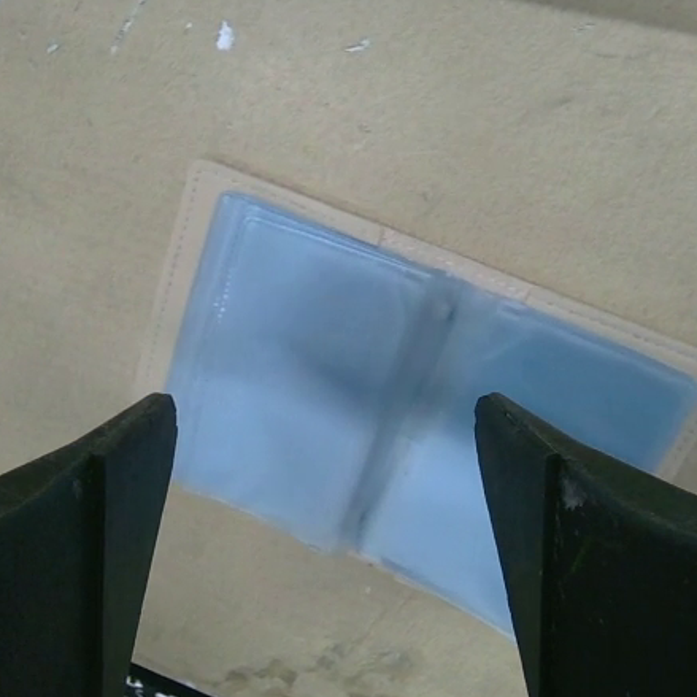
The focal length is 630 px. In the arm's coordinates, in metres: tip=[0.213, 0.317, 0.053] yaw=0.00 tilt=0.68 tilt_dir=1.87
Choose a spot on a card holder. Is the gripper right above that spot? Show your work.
Card holder: pixel (327, 348)
Going straight down, the gripper lands at: (356, 363)
Error right in the picture ≈ -0.008 m
Error up in the picture ≈ 0.004 m
Picture right, in the arm's axes = (cos(yaw), sin(yaw)) = (cos(0.00), sin(0.00)) = (1.000, 0.000)
Picture up, in the arm's axes = (-sin(yaw), cos(yaw)) = (0.000, 1.000)
Move = error right × picture right + error up × picture up = -0.008 × (1.000, 0.000) + 0.004 × (0.000, 1.000) = (-0.008, 0.004) m
Target = tip + move = (0.213, 0.317) + (-0.008, 0.004) = (0.205, 0.321) m
Distance to move = √((-0.008)² + 0.004²) = 0.009 m
Lined up (within 0.02 m)? 0.009 < 0.02, so yes
